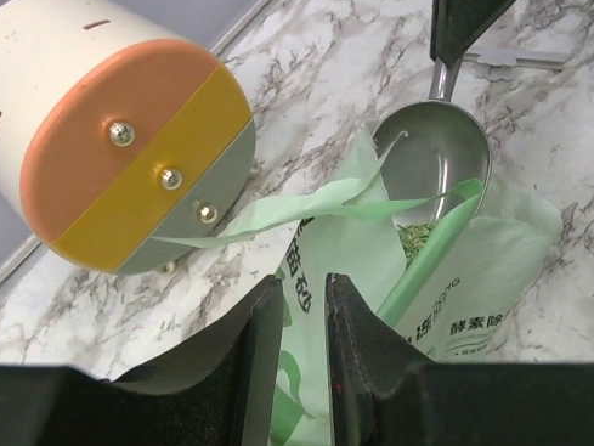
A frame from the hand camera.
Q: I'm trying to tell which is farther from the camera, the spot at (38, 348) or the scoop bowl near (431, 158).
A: The spot at (38, 348)
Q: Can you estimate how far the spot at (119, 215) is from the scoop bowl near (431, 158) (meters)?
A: Approx. 0.288 m
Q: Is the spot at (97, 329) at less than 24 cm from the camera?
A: No
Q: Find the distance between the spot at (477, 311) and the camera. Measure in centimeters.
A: Approx. 30.3 cm
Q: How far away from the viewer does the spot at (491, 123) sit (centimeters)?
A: Approx. 53.2 cm
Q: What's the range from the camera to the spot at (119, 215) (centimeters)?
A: Approx. 44.8 cm
